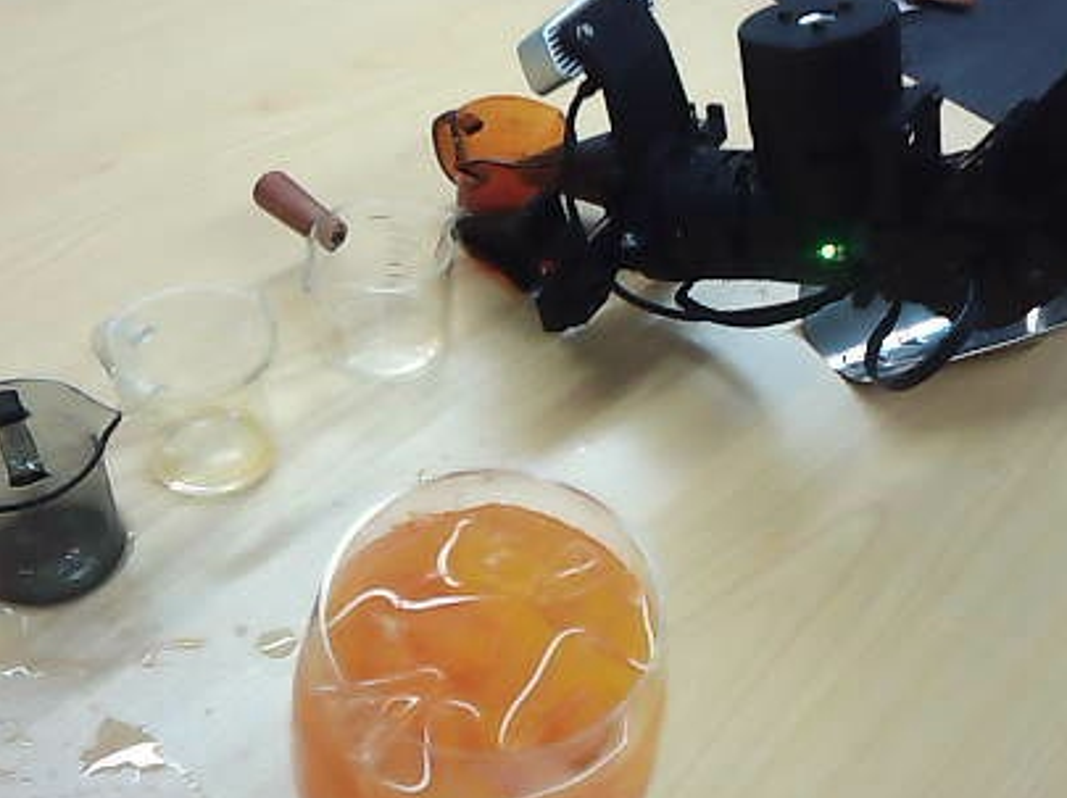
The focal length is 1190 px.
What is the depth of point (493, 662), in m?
0.225
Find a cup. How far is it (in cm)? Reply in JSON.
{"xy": [185, 354], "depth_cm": 48.0}
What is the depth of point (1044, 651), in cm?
48.1
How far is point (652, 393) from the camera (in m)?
0.546
